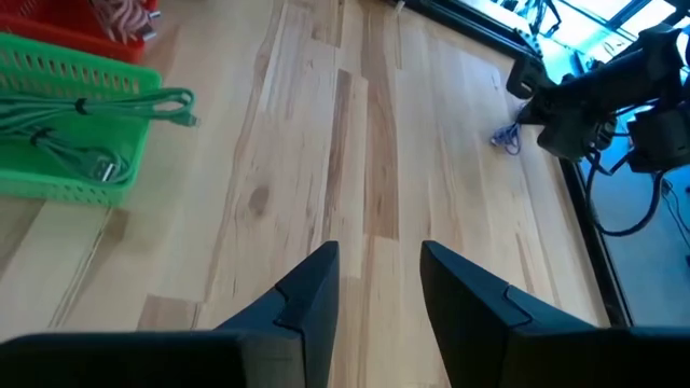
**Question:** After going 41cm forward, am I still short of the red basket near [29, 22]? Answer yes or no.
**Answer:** no

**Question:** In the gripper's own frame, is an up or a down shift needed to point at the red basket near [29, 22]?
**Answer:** It's up in the gripper's frame.

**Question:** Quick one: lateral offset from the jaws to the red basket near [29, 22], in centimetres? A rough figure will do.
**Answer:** Roughly 25cm left.

